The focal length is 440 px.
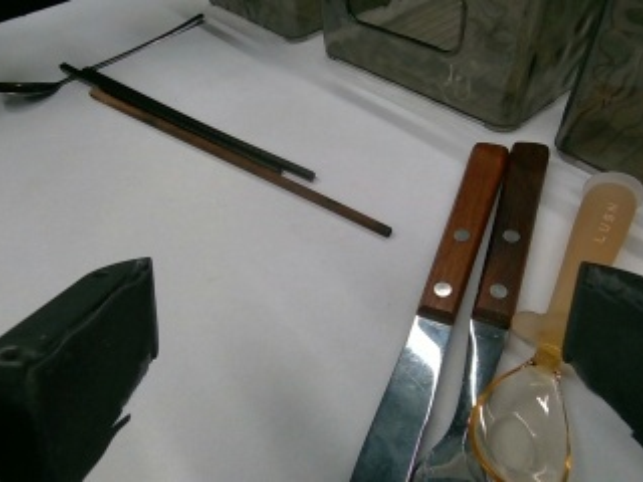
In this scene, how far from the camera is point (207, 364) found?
15.5cm

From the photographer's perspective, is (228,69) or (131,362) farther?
(228,69)

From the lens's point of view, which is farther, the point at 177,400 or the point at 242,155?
the point at 242,155

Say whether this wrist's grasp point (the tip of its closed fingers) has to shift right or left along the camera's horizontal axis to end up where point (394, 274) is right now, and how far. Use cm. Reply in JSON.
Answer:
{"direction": "right", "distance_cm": 2.1}

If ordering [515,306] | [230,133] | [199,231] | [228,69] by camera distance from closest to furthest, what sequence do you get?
[515,306] < [199,231] < [230,133] < [228,69]

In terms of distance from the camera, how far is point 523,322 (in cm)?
14.4

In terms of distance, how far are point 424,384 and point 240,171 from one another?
5.64 inches

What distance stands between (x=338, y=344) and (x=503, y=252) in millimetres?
69

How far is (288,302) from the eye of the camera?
6.64 inches

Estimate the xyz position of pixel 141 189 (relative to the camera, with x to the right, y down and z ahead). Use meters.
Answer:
(-0.095, -0.027, 0.229)

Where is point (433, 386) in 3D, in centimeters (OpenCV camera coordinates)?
(3.4, 4.5, 13.6)

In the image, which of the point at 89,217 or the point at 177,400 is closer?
the point at 177,400

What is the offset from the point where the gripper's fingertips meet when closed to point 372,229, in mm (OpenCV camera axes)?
(15, -11, 75)

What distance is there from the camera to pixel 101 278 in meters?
0.074

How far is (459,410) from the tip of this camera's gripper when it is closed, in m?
0.058

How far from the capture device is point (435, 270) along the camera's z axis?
160 millimetres

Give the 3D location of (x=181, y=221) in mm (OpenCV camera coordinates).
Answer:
(-67, -9, 208)

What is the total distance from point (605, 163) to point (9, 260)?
0.905 ft

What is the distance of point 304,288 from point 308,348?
0.087ft

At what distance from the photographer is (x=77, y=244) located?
0.207 m

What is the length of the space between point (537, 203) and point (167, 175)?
0.180 meters

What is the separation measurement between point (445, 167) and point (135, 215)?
0.153 m

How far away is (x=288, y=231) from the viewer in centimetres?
19.4

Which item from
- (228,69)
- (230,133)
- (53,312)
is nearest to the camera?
(53,312)

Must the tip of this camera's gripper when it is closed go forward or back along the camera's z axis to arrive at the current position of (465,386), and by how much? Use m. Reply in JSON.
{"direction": "forward", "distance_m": 0.022}

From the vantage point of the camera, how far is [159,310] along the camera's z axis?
0.175 metres

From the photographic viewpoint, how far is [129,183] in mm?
234
